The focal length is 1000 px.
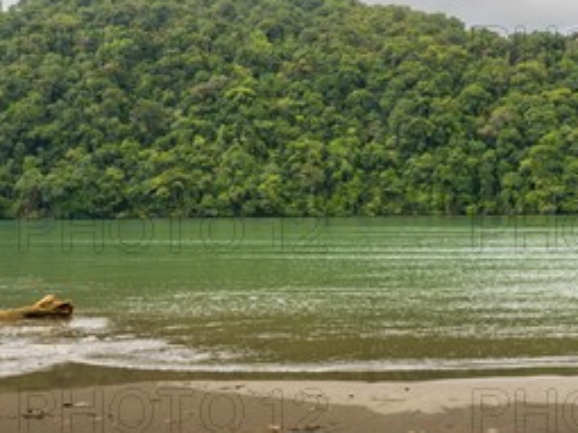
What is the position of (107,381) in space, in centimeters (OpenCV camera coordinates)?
(-322, 294, 1741)

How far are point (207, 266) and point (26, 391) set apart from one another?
129 ft

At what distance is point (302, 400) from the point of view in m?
14.3

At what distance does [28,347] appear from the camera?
74.4ft

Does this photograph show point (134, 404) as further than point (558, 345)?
No

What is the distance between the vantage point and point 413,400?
1435cm

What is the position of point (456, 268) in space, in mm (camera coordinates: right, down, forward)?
(8674, 2743, 52089)

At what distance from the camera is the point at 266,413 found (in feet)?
42.3

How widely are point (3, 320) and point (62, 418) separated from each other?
16.3m

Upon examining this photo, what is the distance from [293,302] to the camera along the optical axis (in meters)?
33.8

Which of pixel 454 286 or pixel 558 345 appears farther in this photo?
pixel 454 286

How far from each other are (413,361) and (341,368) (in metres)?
1.66

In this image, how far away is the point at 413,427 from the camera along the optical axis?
1170 centimetres

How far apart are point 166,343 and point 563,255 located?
4548 cm

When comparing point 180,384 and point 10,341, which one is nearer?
point 180,384

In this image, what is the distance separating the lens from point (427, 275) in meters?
46.8

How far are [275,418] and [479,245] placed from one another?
64.4 metres

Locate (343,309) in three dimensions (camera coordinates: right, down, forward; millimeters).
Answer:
(1698, 2931, 31254)

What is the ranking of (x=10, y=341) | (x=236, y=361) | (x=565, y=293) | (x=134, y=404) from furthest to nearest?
(x=565, y=293) → (x=10, y=341) → (x=236, y=361) → (x=134, y=404)

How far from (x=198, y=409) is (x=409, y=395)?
3.37 metres

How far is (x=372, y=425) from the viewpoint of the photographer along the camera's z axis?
11.9m

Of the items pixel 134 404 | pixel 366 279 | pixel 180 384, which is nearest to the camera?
pixel 134 404

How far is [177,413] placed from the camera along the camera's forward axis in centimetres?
1300
